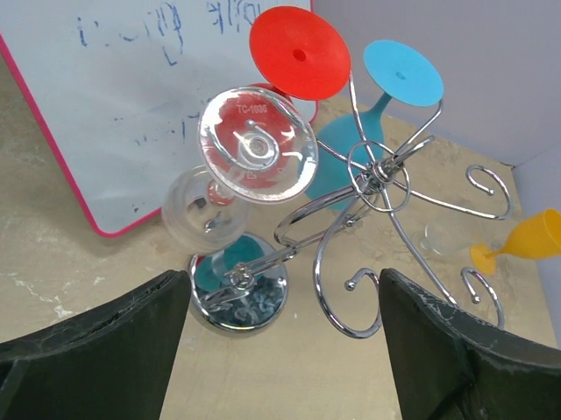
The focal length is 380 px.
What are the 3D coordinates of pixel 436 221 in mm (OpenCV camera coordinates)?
(316, 24, 745)

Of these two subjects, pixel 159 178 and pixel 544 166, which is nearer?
pixel 159 178

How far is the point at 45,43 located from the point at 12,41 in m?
0.024

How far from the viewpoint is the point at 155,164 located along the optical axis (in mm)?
466

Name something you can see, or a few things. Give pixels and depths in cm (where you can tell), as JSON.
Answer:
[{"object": "rack", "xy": [377, 178], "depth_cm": 25.5}, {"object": "clear glass", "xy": [255, 147]}]

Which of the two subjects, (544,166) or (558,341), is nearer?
(558,341)

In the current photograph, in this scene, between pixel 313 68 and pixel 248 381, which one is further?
pixel 248 381

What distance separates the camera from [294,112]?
0.218m

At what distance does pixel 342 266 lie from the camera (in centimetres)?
61.2

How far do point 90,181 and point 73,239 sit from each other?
0.311 feet

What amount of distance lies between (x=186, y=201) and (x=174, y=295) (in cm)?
16.8

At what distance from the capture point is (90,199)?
0.421 metres

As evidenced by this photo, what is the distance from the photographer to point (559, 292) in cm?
80.8

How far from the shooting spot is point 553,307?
2.667ft

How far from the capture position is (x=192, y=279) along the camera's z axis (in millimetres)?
486

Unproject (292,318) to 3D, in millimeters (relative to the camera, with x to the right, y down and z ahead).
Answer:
(18, 156, 540)

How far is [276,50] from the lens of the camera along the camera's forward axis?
25.5 cm

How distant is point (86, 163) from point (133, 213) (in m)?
0.086
